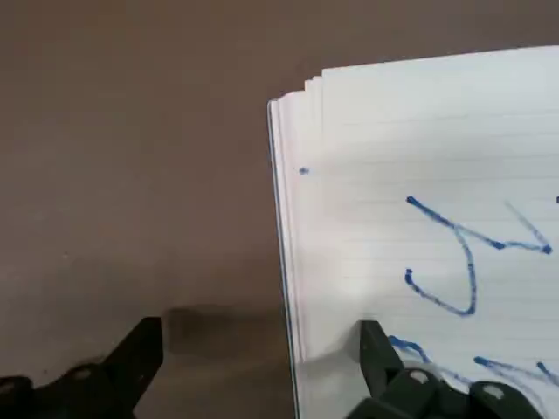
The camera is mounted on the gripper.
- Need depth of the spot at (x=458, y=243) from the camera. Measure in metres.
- Approx. 0.136 m.
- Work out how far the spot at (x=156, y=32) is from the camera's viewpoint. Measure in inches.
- Approx. 5.9 in.
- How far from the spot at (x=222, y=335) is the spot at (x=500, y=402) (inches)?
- Approx. 4.2 in.
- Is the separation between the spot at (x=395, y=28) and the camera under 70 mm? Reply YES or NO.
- NO.
